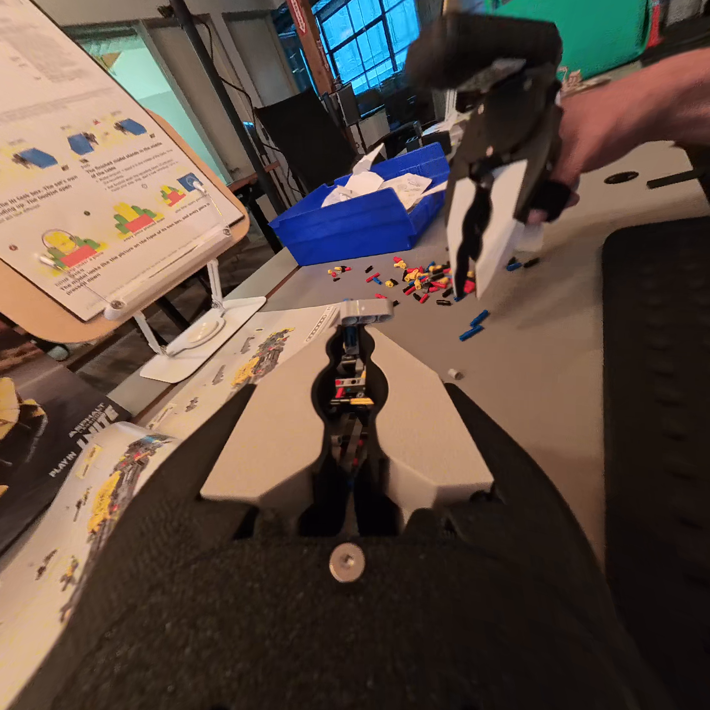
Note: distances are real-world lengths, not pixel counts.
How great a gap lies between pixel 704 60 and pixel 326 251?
47.1 cm

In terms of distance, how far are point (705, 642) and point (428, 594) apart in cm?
14.0

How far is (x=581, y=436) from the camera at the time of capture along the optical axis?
18.5 centimetres

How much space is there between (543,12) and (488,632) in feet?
4.76

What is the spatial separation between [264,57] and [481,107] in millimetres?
6140

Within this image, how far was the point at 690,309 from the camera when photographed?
0.20 metres

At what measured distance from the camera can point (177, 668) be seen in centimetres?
3.9

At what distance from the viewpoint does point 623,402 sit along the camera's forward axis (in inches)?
6.89

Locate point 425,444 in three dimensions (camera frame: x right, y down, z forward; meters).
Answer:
(0.018, 0.023, 0.075)

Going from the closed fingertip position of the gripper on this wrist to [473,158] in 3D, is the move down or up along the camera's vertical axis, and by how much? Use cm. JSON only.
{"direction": "up", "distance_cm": 15.1}

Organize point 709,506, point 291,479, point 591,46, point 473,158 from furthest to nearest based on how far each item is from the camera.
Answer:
1. point 591,46
2. point 473,158
3. point 709,506
4. point 291,479

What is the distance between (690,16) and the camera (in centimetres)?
419.9

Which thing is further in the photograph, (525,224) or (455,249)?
(455,249)

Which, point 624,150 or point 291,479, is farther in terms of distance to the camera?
point 624,150

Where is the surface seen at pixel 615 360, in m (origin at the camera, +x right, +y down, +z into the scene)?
(0.172, 0.004, 0.198)

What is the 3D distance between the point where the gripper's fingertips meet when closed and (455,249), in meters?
0.17

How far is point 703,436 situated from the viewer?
14.6cm

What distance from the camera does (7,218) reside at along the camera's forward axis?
0.34 m

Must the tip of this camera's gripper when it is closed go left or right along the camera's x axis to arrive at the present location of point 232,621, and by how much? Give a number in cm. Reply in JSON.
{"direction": "left", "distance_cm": 1.8}

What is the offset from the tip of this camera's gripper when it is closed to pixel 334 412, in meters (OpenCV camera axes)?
(-0.017, 0.064, 0.102)

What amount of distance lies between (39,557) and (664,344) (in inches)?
21.27

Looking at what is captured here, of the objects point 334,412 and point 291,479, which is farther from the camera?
point 334,412

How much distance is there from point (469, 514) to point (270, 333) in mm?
429

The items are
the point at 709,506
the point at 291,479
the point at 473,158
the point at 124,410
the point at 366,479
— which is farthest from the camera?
the point at 124,410

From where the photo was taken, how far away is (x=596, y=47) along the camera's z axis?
34.24 inches

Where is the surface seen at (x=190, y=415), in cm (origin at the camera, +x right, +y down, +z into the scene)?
(-20.1, 7.5, 36.6)

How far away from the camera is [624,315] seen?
0.714 ft
